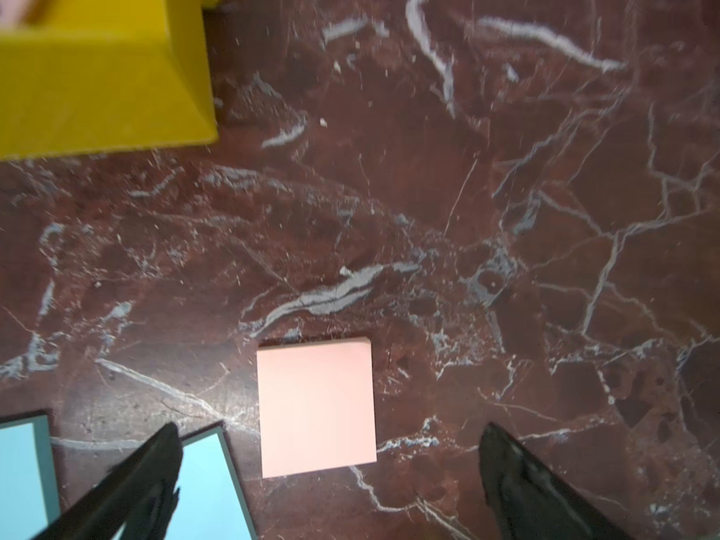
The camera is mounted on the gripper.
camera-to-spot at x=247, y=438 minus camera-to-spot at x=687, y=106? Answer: -0.087 m.
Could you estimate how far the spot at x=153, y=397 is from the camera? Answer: 0.187 m.
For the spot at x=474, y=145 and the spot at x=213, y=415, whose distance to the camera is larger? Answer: The spot at x=474, y=145.
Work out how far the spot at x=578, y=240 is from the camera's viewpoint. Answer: 0.263 m.
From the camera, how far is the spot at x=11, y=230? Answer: 0.169 m.
